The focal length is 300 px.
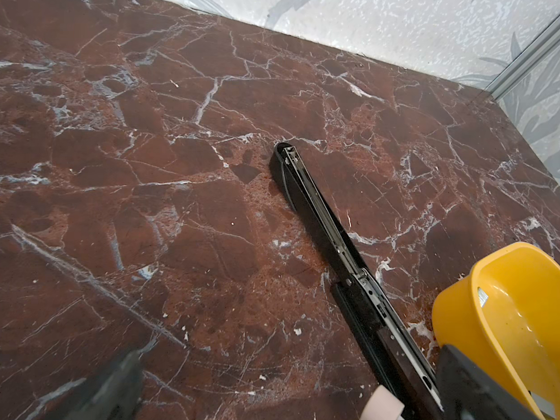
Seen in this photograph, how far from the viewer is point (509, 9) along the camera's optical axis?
0.574 m

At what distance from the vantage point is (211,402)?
0.675 feet

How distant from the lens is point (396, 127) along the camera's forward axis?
18.11 inches

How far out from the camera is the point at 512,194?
0.490 metres

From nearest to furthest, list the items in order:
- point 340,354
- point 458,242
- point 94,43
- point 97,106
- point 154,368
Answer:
1. point 154,368
2. point 340,354
3. point 97,106
4. point 94,43
5. point 458,242

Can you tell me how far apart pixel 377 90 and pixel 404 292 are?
328mm

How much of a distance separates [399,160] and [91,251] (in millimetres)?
371

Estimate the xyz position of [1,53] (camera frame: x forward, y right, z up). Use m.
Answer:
(0.272, -0.251, 0.133)

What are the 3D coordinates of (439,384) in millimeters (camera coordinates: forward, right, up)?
(93, 49, -49)

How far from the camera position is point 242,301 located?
9.62 inches

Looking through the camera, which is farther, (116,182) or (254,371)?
(116,182)

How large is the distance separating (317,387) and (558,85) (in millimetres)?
803

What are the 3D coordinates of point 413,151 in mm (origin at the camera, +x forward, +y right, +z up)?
(443, 199, 82)

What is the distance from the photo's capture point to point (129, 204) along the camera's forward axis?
0.248 m

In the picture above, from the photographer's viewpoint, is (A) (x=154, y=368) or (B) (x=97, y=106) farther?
(B) (x=97, y=106)

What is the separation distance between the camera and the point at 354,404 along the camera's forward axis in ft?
0.783

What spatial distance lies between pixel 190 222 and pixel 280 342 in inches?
4.60

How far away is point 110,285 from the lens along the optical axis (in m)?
0.217

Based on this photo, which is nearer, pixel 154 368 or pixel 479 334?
pixel 154 368

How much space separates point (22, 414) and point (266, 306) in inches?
6.00

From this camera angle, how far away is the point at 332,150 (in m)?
0.375

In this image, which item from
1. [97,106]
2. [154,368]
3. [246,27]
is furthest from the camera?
[246,27]

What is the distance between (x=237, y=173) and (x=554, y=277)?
1.139 ft
